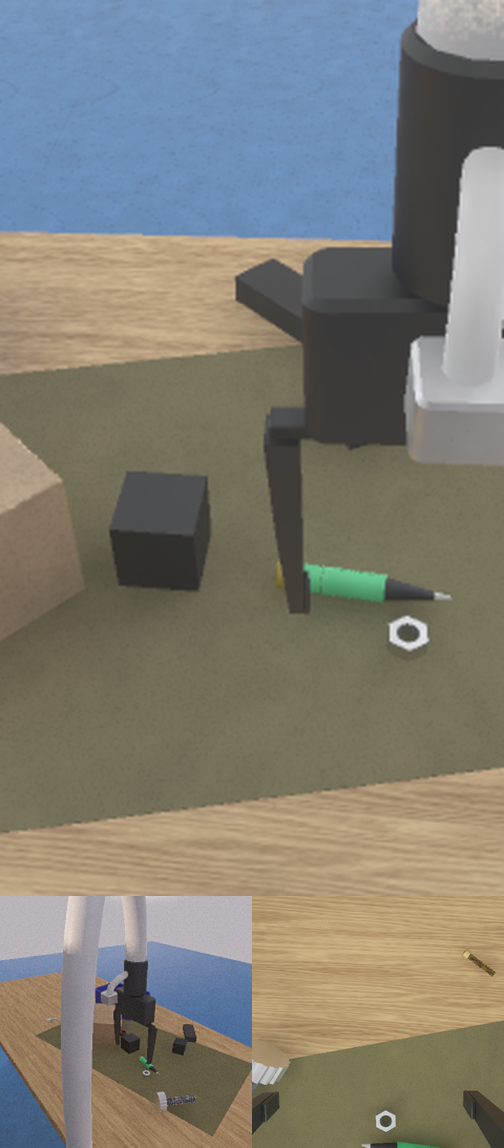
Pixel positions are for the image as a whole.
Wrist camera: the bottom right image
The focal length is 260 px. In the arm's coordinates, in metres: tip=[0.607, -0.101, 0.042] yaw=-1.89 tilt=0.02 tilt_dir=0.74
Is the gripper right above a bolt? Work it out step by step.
Bolt: at (253, 1067)
Where the gripper would land: (382, 1055)
Gap right in the picture ≈ -0.102 m
Gap up in the picture ≈ 0.001 m
Picture right, in the arm's axes = (cos(yaw), sin(yaw)) = (cos(-1.89), sin(-1.89)) = (-0.314, -0.949)
Picture up, in the arm's axes = (-sin(yaw), cos(yaw)) = (0.949, -0.314)
Move = gap right · picture right + gap up · picture up = -0.102 · (-0.314, -0.949) + 0.001 · (0.949, -0.314) = (0.033, 0.096) m
New position = tip + move = (0.607, -0.101) + (0.033, 0.096) = (0.640, -0.005) m
Length of the move = √(0.033² + 0.096²) = 0.102 m
Lined up (within 0.02 m)? 0.102 ≥ 0.02, so no
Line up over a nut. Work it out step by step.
Nut: at (386, 1125)
Where the gripper would land: (382, 1055)
Gap right in the picture ≈ 0.005 m
Gap up in the picture ≈ -0.070 m
Picture right, in the arm's axes = (cos(yaw), sin(yaw)) = (cos(-1.89), sin(-1.89)) = (-0.314, -0.949)
Picture up, in the arm's axes = (-sin(yaw), cos(yaw)) = (0.949, -0.314)
Move = gap right · picture right + gap up · picture up = 0.005 · (-0.314, -0.949) + (-0.070) · (0.949, -0.314) = (-0.068, 0.017) m
New position = tip + move = (0.607, -0.101) + (-0.068, 0.017) = (0.539, -0.084) m
Length of the move = √((-0.068)² + 0.017²) = 0.070 m
Lined up to begin with (within 0.02 m)? 0.070 ≥ 0.02, so no
